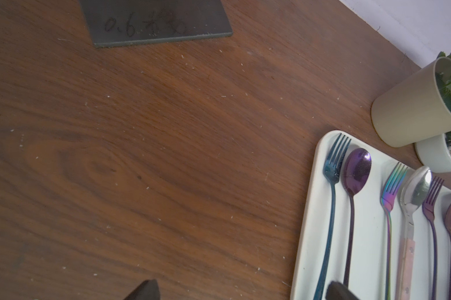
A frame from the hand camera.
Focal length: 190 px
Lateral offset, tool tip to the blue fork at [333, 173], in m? Right 0.121 m.
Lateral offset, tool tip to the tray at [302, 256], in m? Right 0.068 m.
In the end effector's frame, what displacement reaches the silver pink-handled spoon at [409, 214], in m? Right 0.243 m, down 0.088 m and forward 0.159 m.
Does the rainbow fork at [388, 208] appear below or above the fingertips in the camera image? Above.
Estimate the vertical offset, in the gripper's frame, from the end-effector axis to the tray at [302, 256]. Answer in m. Down 0.086 m.
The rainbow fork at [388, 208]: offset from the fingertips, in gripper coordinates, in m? Right 0.209 m, down 0.079 m and forward 0.160 m.
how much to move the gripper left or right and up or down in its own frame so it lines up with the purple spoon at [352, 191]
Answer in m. Right 0.145 m and down 0.047 m.
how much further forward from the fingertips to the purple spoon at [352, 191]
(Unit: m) 0.151 m.
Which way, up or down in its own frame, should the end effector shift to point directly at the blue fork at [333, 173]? Down.
